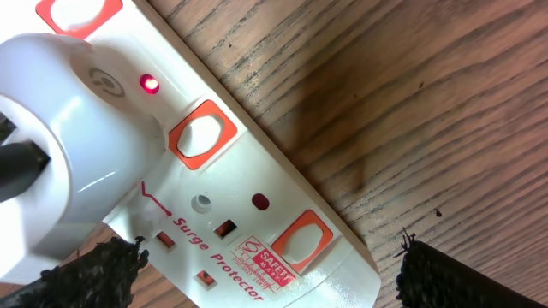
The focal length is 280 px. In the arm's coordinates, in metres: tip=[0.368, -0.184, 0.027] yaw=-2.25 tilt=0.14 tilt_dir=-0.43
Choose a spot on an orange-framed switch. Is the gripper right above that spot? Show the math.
Orange-framed switch: at (301, 239)
Going straight down, the gripper lands at: (272, 239)
Offset right in the image ~ 0.011 m
Offset up in the image ~ 0.000 m
Image right, in the arm's axes = (cos(yaw), sin(yaw)) = (cos(-2.25), sin(-2.25)) = (-0.628, -0.778)
Image up, in the arm's axes = (-sin(yaw), cos(yaw)) = (0.778, -0.628)
Move = offset right * image right + offset up * image up = 0.011 * (-0.628, -0.778) + 0.000 * (0.778, -0.628) = (-0.007, -0.009) m
New position = tip + move = (0.368, -0.184) + (-0.007, -0.009) = (0.361, -0.193) m
Length of the move = sqrt((-0.007)**2 + (-0.009)**2) = 0.011 m
Lined up (within 0.02 m)? 0.011 < 0.02, so yes
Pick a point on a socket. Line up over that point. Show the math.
Socket: at (257, 224)
Going straight down, the gripper lands at: (272, 239)
Offset right in the image ~ -0.006 m
Offset up in the image ~ 0.006 m
Image right, in the arm's axes = (cos(yaw), sin(yaw)) = (cos(-2.25), sin(-2.25)) = (-0.628, -0.778)
Image up, in the arm's axes = (-sin(yaw), cos(yaw)) = (0.778, -0.628)
Move = offset right * image right + offset up * image up = -0.006 * (-0.628, -0.778) + 0.006 * (0.778, -0.628) = (0.008, 0.001) m
New position = tip + move = (0.368, -0.184) + (0.008, 0.001) = (0.376, -0.183) m
Length of the move = sqrt(0.008**2 + 0.001**2) = 0.008 m
Lined up already (within 0.02 m)? 0.008 < 0.02, so yes
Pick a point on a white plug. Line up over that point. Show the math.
White plug: at (77, 128)
Going straight down, the gripper lands at: (272, 239)
Offset right in the image ~ -0.043 m
Offset up in the image ~ 0.048 m
Image right, in the arm's axes = (cos(yaw), sin(yaw)) = (cos(-2.25), sin(-2.25)) = (-0.628, -0.778)
Image up, in the arm's axes = (-sin(yaw), cos(yaw)) = (0.778, -0.628)
Move = offset right * image right + offset up * image up = -0.043 * (-0.628, -0.778) + 0.048 * (0.778, -0.628) = (0.064, 0.003) m
New position = tip + move = (0.368, -0.184) + (0.064, 0.003) = (0.432, -0.181) m
Length of the move = sqrt(0.064**2 + 0.003**2) = 0.064 m
Lined up already (within 0.02 m)? 0.064 >= 0.02, so no
